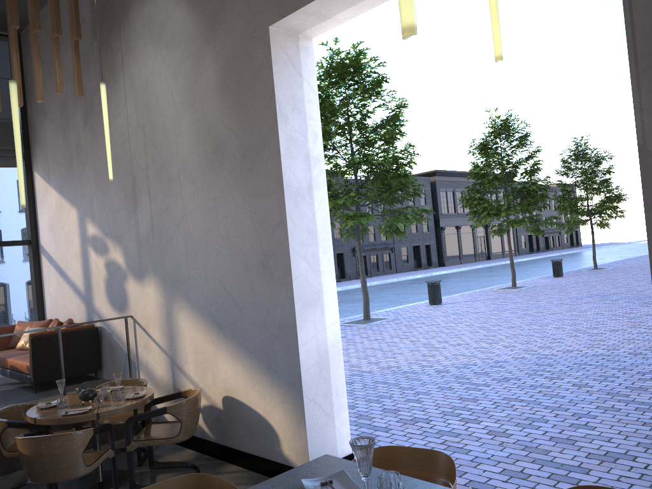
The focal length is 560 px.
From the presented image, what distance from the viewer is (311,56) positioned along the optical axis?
497 centimetres

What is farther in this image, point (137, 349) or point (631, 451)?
point (137, 349)

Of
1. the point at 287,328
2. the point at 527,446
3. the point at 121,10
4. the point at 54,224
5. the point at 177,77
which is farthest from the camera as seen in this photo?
the point at 54,224

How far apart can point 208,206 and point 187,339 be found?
145 centimetres

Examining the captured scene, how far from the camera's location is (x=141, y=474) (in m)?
5.34

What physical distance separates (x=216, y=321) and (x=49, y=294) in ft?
15.3

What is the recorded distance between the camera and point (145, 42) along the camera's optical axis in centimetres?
616

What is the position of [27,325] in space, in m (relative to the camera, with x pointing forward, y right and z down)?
(8.44, -4.46, 1.20)

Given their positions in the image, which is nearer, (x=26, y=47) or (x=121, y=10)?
(x=121, y=10)

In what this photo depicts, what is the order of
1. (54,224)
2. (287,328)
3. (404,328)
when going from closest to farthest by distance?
(287,328), (54,224), (404,328)

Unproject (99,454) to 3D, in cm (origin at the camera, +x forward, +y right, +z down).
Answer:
(466, -187, 174)

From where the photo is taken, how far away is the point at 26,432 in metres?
5.42

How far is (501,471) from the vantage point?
187 inches

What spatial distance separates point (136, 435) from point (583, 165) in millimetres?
26676

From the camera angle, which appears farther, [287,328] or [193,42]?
[193,42]

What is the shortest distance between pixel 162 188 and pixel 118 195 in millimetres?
1087

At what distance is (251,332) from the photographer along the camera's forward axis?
5.07 meters

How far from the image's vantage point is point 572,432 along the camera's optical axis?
553 cm

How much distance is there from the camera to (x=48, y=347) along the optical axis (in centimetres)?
695

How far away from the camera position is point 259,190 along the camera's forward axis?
16.0ft

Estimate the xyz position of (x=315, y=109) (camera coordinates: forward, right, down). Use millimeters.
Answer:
(4957, -92, -1188)

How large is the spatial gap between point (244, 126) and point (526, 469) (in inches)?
149

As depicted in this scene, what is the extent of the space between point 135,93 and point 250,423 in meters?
3.84
